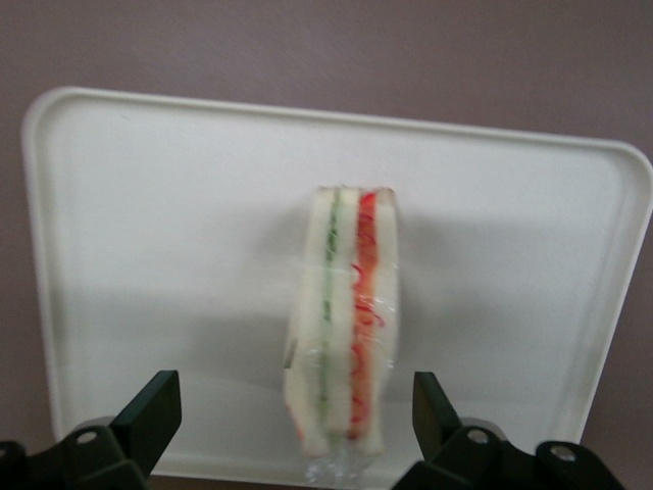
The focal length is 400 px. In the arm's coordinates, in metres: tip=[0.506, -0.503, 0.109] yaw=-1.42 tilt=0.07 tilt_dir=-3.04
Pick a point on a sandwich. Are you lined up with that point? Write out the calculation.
Sandwich: pixel (346, 338)
Spot straight below the gripper: (303, 347)
Offset right in the image ≈ 0.020 m
Offset up in the image ≈ 0.005 m
Image right, in the arm's axes = (cos(yaw), sin(yaw)) = (cos(-1.42), sin(-1.42)) = (0.150, -0.989)
Image up, in the arm's axes = (-sin(yaw), cos(yaw)) = (0.989, 0.150)
Move = offset right · image right + offset up · image up = 0.020 · (0.150, -0.989) + 0.005 · (0.989, 0.150) = (0.008, -0.019) m
New position = tip + move = (0.506, -0.503) + (0.008, -0.019) = (0.514, -0.522) m
Length of the move = √(0.008² + (-0.019)²) = 0.021 m
Lined up (within 0.02 m)? 0.021 ≥ 0.02, so no
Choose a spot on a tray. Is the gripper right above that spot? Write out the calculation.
Tray: pixel (153, 224)
Spot straight below the gripper: (303, 347)
Offset right in the image ≈ -0.100 m
Offset up in the image ≈ 0.048 m
Image right, in the arm's axes = (cos(yaw), sin(yaw)) = (cos(-1.42), sin(-1.42)) = (0.150, -0.989)
Image up, in the arm's axes = (-sin(yaw), cos(yaw)) = (0.989, 0.150)
Move = offset right · image right + offset up · image up = -0.100 · (0.150, -0.989) + 0.048 · (0.989, 0.150) = (0.032, 0.106) m
New position = tip + move = (0.506, -0.503) + (0.032, 0.106) = (0.538, -0.397) m
Length of the move = √(0.032² + 0.106²) = 0.111 m
Lined up (within 0.02 m)? 0.111 ≥ 0.02, so no
